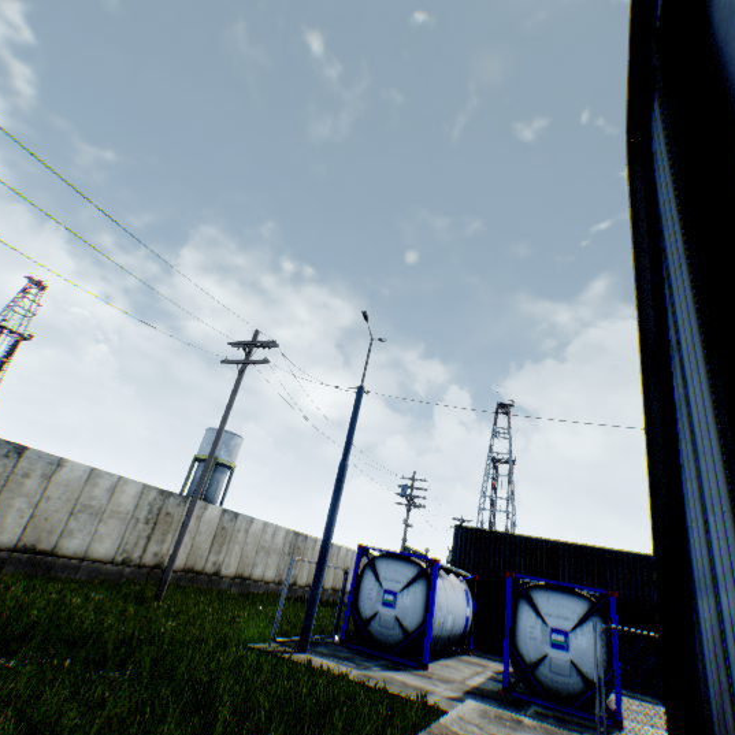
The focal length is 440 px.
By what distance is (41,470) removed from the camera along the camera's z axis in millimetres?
14851

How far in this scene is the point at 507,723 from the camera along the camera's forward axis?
7.31 m

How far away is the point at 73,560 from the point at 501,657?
59.5ft

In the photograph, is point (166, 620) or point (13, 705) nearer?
point (13, 705)

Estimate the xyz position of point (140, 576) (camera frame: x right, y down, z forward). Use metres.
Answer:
(-8.99, 8.21, 18.24)

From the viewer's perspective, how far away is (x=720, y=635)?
5280 mm

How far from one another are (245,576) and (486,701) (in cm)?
1602

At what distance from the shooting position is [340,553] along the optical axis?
33.2 meters

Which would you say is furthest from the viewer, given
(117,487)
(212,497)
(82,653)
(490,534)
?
(212,497)

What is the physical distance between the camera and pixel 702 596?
5.97m

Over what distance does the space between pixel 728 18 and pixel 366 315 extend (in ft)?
38.2

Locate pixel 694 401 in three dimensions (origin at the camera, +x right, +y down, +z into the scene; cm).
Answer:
(452, 45, 597)

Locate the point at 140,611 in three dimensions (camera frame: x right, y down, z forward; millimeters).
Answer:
(-5797, 6173, 11827)

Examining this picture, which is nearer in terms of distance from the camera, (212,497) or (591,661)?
(591,661)

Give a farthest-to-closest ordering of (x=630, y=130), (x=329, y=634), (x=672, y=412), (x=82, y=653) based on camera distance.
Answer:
1. (x=329, y=634)
2. (x=630, y=130)
3. (x=82, y=653)
4. (x=672, y=412)

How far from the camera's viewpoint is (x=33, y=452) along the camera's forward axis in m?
14.6

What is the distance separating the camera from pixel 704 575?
5863 millimetres

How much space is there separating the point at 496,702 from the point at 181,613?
8571 mm

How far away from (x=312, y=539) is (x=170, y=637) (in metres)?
20.4

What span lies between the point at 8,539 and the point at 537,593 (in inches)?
637

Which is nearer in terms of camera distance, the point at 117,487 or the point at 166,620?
the point at 166,620

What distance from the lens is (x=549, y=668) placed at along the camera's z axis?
41.1ft

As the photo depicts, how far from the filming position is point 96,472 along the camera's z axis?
16501 mm
